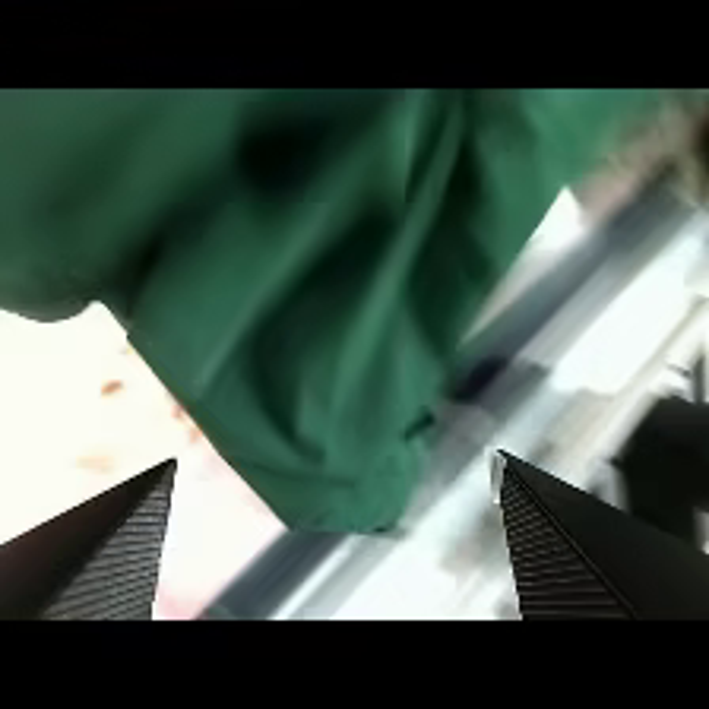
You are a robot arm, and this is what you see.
(1) Give me the direct distance from pixel x=425, y=555 to pixel x=571, y=210. Use meters.
Solution: 0.283 metres.
(2) Estimate the camera's range to pixel x=678, y=356. Use meters.
Solution: 0.705 metres.
(3) Estimate depth: pixel x=618, y=178. Use meters.
Solution: 0.618 metres.
(4) how far away is pixel x=466, y=356 from the camera in this shot
Use meters.
Solution: 0.534 metres.
